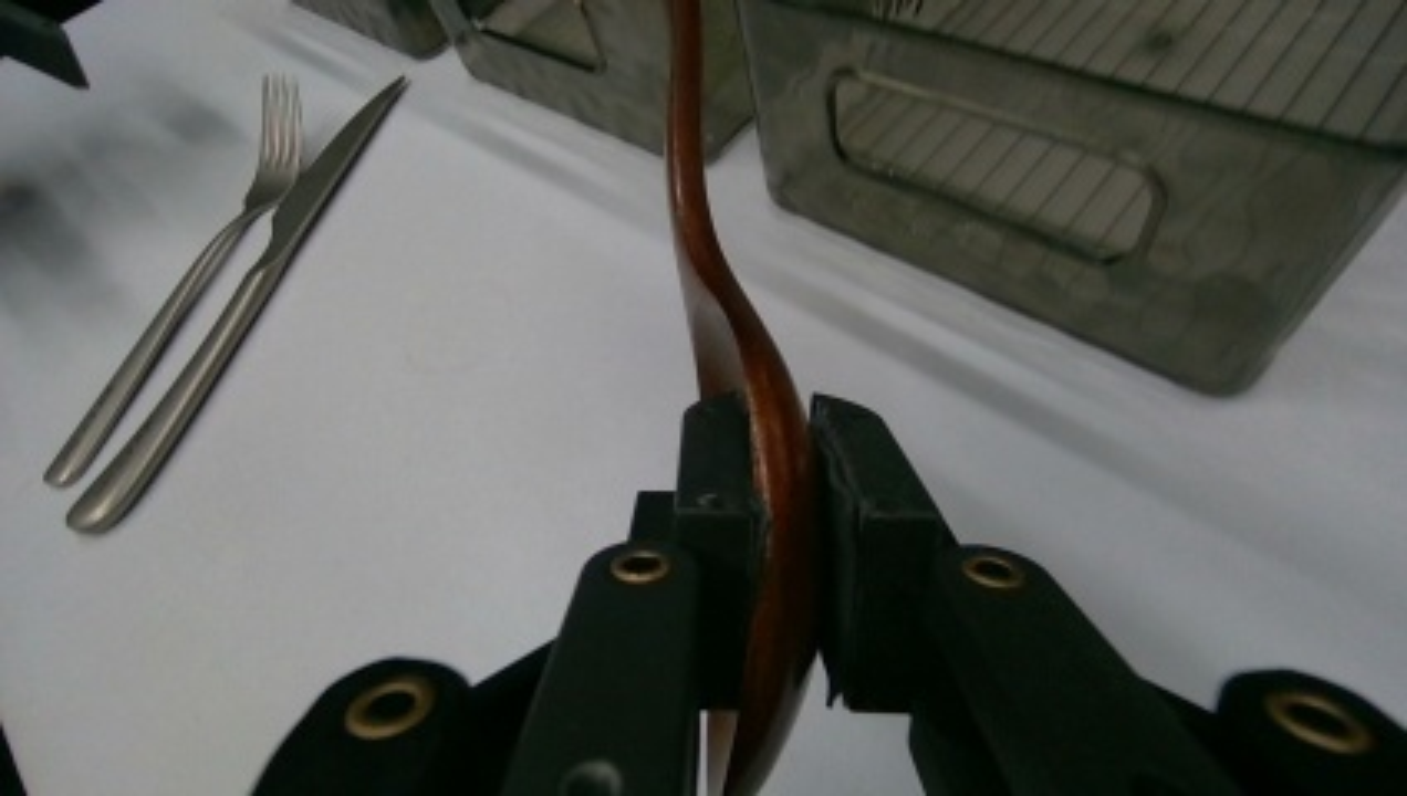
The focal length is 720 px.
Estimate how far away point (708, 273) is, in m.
0.105
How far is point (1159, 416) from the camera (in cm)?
17.9
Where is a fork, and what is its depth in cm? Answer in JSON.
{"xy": [280, 137], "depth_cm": 32.7}
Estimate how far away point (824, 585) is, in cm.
8.1
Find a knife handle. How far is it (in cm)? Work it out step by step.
Position in the image: (104, 505)
Endpoints: (86, 529), (280, 269)
Span in pixels = √((280 - 86)² + (529 - 269)²) = 324 px
Physical span ≈ 11.1 cm
Depth = focal length × physical span / span in pixels = 720 × 11.1 / 324 = 24.7 cm
